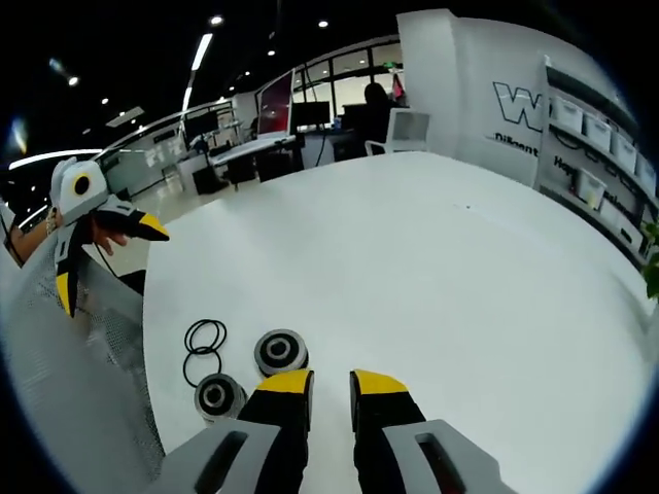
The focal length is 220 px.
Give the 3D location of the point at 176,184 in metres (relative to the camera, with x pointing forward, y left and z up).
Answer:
(3.615, 3.355, 1.679)

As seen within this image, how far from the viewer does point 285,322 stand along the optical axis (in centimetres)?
19.8

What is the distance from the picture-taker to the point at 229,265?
0.273 metres

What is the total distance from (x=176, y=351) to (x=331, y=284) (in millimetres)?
184

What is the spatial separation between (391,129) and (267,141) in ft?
3.948

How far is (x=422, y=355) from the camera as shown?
0.160m

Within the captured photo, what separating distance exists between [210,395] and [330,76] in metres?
4.244

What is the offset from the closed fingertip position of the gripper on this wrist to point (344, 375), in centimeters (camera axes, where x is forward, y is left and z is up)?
(2.9, -0.6, -2.7)

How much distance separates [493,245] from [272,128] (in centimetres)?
73.9

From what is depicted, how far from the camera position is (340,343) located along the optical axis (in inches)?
7.02

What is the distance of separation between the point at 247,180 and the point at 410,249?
3.109 meters

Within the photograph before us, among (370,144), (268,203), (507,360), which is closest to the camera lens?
(507,360)

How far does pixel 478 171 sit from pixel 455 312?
0.771m

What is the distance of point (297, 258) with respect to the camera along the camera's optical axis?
27.5 centimetres

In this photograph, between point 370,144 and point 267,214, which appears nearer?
point 267,214

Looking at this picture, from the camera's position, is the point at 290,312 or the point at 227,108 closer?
the point at 290,312

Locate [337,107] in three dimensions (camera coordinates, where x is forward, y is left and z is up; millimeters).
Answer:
(3120, -95, 2717)

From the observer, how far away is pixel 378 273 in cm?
24.5

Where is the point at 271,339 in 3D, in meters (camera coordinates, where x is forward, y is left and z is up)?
(0.162, 0.048, -0.062)

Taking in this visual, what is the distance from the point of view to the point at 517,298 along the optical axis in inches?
7.47

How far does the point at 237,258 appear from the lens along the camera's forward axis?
28.3 centimetres

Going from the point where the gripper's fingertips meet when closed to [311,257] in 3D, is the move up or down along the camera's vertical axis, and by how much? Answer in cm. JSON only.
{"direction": "up", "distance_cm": 6.7}

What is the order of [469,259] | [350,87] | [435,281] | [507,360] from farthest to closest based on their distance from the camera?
[350,87] → [469,259] → [435,281] → [507,360]

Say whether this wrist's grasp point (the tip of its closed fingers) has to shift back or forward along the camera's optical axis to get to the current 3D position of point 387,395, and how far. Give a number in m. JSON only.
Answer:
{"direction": "back", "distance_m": 0.049}

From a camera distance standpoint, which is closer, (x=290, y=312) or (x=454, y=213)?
(x=290, y=312)

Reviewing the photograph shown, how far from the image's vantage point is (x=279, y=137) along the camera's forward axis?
0.605m

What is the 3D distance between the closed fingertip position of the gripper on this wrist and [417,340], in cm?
8.6
